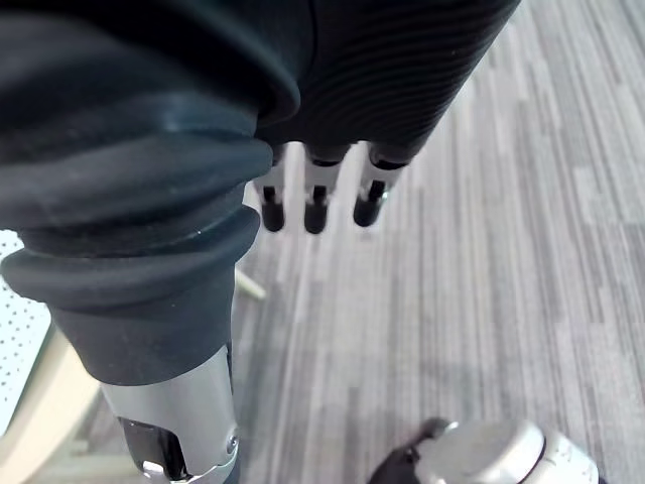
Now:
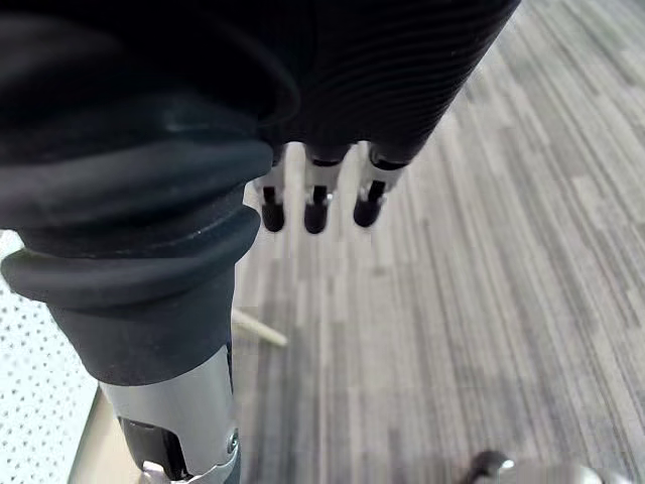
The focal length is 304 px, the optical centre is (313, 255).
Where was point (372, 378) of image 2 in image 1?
[341, 339]
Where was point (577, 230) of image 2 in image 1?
[567, 222]
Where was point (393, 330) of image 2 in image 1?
[369, 296]
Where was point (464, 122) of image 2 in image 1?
[481, 91]
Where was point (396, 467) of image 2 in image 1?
[351, 422]
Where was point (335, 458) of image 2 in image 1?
[296, 406]
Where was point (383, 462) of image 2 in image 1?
[340, 414]
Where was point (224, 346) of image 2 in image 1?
on the gripper
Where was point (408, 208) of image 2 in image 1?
[405, 175]
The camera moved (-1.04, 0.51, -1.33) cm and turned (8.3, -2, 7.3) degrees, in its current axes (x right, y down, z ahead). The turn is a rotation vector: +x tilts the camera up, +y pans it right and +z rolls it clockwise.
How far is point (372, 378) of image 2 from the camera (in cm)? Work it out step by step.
Same point in image 1: (341, 339)
Lens distortion: small
With the camera's turn undone = (341, 339) rotated by (-8.3, 2, -7.3) degrees = (367, 384)
Disparity in y = 384 - 378 = 6 px, too small to triangulate
Depth: about 61.0 cm
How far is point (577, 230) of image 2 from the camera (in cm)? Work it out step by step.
Same point in image 1: (567, 222)
Lens distortion: small
With the camera's turn undone = (567, 222) rotated by (-8.3, 2, -7.3) degrees = (578, 233)
Disparity in y = 233 - 230 = 3 px, too small to triangulate
Depth: about 60.3 cm
